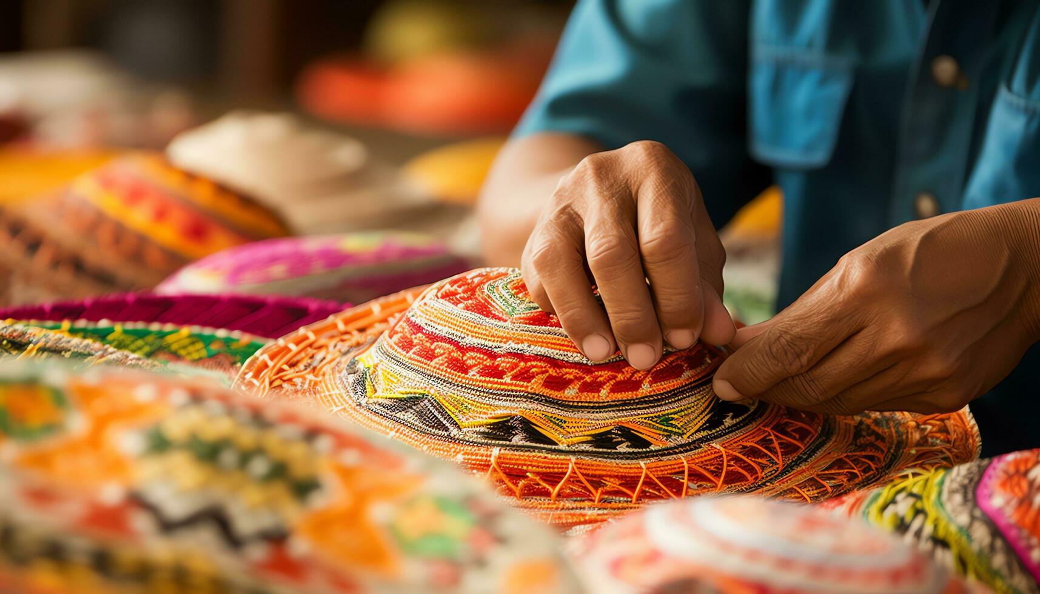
1. Which is closer: the patterned textile on table located at <580, 409>, the shirt pocket located at <795, 106>?
Measured from the camera, the closer of the patterned textile on table located at <580, 409> and the shirt pocket located at <795, 106> is the patterned textile on table.
2. Taking depth into account, what's the distance between the patterned textile on table located at <580, 409> and the shirt pocket located at <795, 106>, in inches?
The vector from the patterned textile on table located at <580, 409> to the shirt pocket located at <795, 106> has a length of 22.5 inches.
3. Which is nearer to the camera, would you say: the point at <378, 465> or the point at <788, 45>?
Comparing the point at <378, 465> and the point at <788, 45>, the smaller distance from the camera belongs to the point at <378, 465>.
